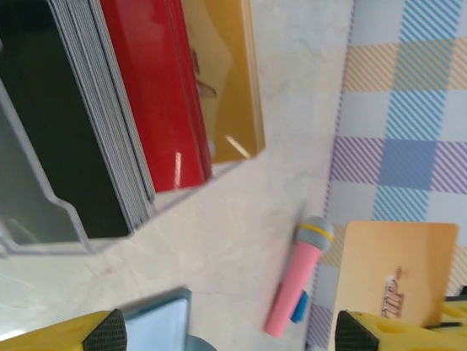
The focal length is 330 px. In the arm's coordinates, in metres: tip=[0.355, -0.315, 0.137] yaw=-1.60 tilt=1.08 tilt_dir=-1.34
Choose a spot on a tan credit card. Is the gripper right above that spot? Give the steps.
Tan credit card: pixel (397, 270)
Going straight down, the gripper lands at: (5, 254)
Gap right in the image ≈ 0.058 m
Gap up in the image ≈ 0.003 m
Image right, in the arm's axes = (cos(yaw), sin(yaw)) = (cos(-1.60), sin(-1.60)) = (-0.029, -1.000)
Image up, in the arm's axes = (-sin(yaw), cos(yaw)) = (1.000, -0.029)
Move = gap right × image right + gap up × image up = 0.058 × (-0.029, -1.000) + 0.003 × (1.000, -0.029) = (0.001, -0.058) m
Target = tip + move = (0.355, -0.315) + (0.001, -0.058) = (0.356, -0.373) m
Length of the move = √(0.001² + (-0.058)²) = 0.058 m
Lined up (within 0.02 m)? 0.058 ≥ 0.02, so no
